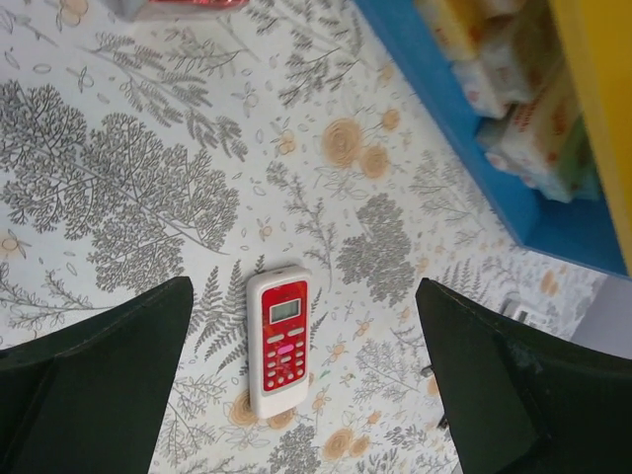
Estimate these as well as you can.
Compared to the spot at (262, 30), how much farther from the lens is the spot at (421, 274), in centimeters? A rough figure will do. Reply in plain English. That's about 17 centimeters.
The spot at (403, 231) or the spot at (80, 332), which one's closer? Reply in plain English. The spot at (80, 332) sits closer.
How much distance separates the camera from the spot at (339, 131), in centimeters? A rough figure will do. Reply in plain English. 31 centimeters.
